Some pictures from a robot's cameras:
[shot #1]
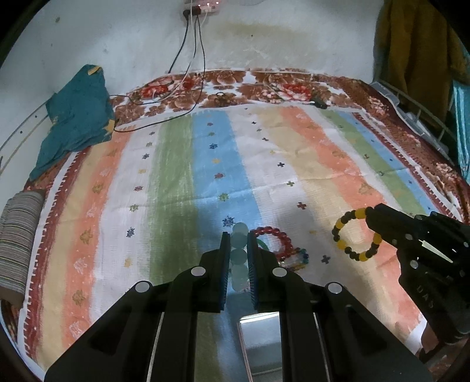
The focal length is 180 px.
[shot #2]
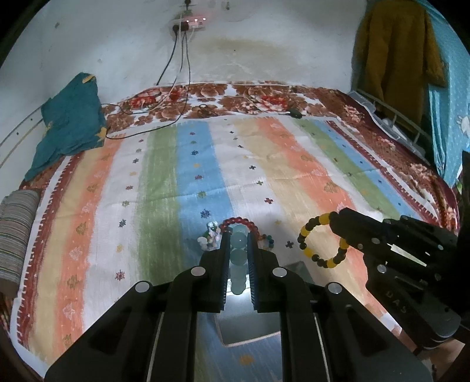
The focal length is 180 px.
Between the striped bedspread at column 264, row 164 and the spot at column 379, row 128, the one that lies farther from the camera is the spot at column 379, row 128.
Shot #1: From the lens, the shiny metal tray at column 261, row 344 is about 18.2 centimeters away.
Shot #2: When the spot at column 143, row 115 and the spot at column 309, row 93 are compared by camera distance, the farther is the spot at column 309, row 93.
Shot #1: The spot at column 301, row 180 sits 37.8 centimeters from the camera.
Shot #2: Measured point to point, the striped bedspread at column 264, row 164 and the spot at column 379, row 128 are 94.6 centimeters apart.
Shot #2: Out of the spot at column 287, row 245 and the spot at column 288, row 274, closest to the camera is the spot at column 288, row 274.
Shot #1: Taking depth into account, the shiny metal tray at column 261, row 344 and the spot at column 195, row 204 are 27.4 centimeters apart.
